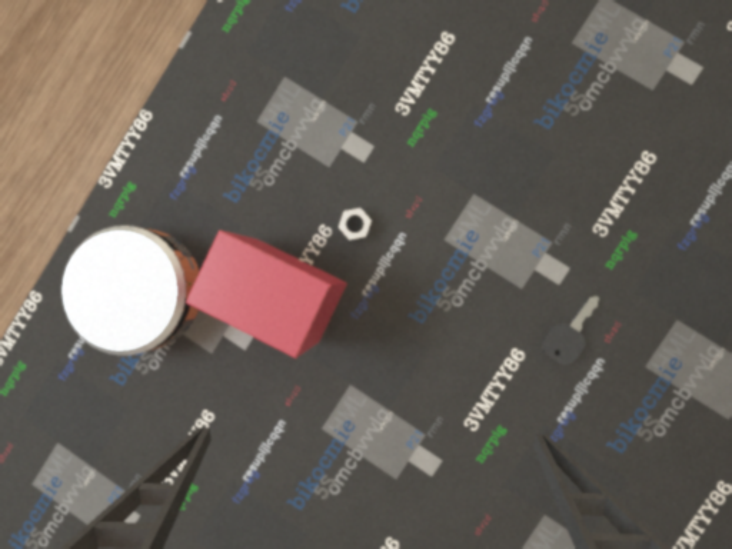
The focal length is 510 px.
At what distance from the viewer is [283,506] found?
1.177 feet

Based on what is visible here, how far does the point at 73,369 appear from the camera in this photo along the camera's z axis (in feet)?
1.225

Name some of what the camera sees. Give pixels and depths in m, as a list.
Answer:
- nut (348,218): 0.347 m
- block (266,293): 0.287 m
- can (129,289): 0.333 m
- key (568,336): 0.338 m

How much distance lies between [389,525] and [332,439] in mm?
70

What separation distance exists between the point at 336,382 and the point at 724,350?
10.00 inches

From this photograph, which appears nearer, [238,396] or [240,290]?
[240,290]

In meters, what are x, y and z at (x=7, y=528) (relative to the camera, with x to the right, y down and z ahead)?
(-0.263, 0.186, 0.378)

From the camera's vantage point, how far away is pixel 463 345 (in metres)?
0.348

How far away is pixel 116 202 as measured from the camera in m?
0.371

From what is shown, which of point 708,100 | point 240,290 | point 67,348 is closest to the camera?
point 240,290

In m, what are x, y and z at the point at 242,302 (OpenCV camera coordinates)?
(-0.069, 0.016, 0.289)

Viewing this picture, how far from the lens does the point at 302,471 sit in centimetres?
35.8

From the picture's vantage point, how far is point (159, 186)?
1.207 feet

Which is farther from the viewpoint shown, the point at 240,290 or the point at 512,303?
the point at 512,303

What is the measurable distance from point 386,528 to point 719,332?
0.837 ft

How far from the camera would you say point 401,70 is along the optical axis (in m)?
0.352

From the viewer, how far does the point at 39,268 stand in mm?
1380

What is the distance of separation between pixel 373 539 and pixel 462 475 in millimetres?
76
